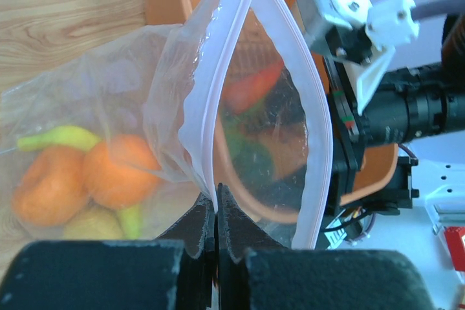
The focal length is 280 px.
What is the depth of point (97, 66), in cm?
35.3
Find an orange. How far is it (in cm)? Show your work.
Location: (51, 195)
Opposite edges: (45, 150), (53, 225)
Apparent size = √((53 - 45)² + (225 - 150)²) = 75 px
Real size ≈ 8.4 cm
Distance = focal length × real size / apparent size = 280 × 8.4 / 75 = 31.4 cm
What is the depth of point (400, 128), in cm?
20.5
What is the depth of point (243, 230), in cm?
8.7
